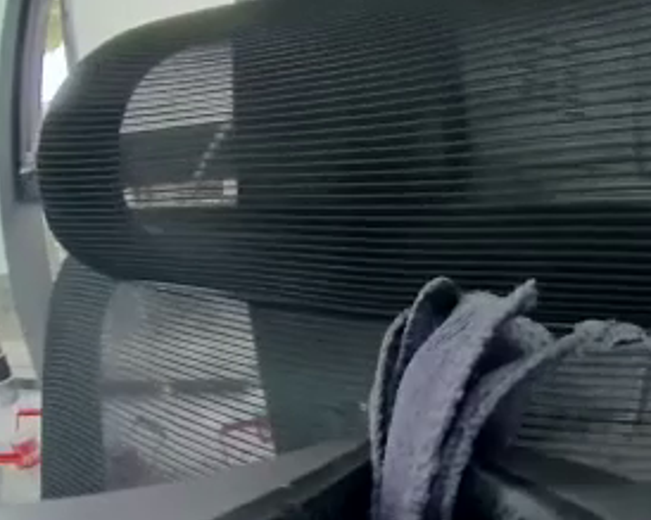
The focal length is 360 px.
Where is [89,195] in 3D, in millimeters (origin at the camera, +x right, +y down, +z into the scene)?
(-131, -34, 190)

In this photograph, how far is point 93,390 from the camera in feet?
0.79

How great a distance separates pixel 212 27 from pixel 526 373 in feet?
0.71

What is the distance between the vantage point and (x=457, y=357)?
7.6cm

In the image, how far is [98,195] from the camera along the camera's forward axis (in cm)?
19.0

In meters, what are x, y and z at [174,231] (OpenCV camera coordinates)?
(-0.077, -0.014, 0.186)

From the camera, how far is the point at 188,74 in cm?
18.1

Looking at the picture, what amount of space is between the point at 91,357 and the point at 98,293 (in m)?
0.05

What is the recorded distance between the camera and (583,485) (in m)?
0.06

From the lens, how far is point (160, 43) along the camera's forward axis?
18.4 centimetres

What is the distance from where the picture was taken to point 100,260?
20.0 cm

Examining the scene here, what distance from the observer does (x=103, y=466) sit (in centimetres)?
22.9

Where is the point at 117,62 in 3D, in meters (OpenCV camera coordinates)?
(-0.120, -0.107, 0.183)

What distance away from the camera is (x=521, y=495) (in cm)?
5.8

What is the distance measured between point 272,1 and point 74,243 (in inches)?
6.67

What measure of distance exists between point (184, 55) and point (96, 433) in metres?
0.25
